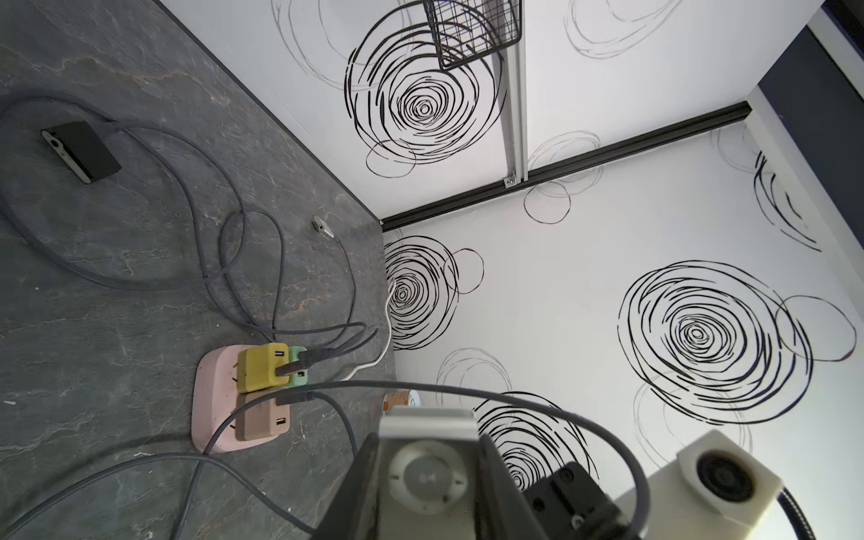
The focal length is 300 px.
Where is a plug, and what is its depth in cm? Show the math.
Location: (259, 361)
Edges: (267, 344), (273, 386)
Size in the image = √((273 - 267)² + (386 - 344)²) = 42 px
Actual size ≈ 4.0 cm
Distance = focal length · actual size / size in the image = 300 · 4.0 / 42 = 28.6 cm
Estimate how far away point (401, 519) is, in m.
0.080
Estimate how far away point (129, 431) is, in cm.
24.5
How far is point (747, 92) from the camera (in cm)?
68.5
